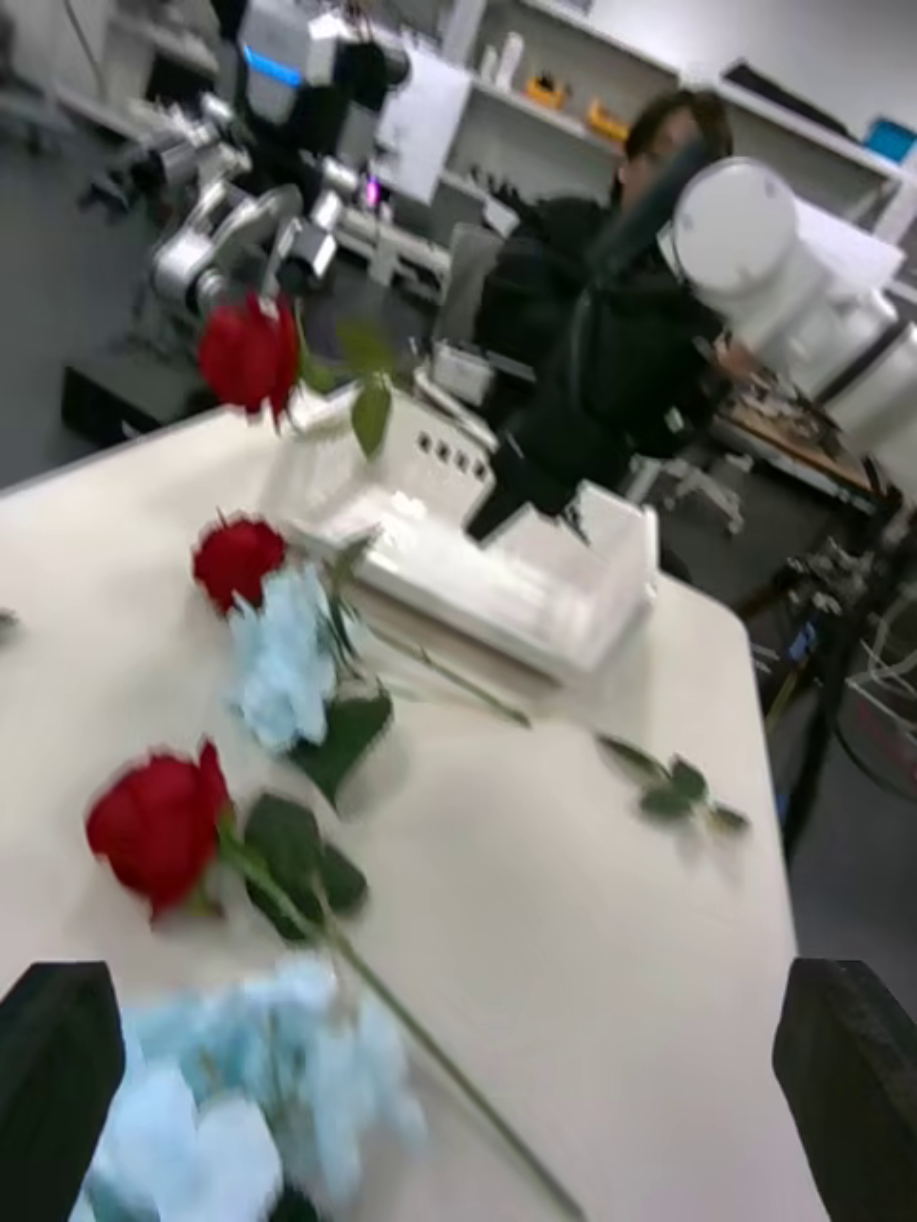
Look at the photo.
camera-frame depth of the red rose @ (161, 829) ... 0.365 meters.
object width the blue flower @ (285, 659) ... 0.065 meters.
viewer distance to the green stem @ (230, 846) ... 0.394 meters.
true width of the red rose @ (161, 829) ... 0.072 meters.
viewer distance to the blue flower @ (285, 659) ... 0.473 meters.
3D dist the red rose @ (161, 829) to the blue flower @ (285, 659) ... 0.138 meters.
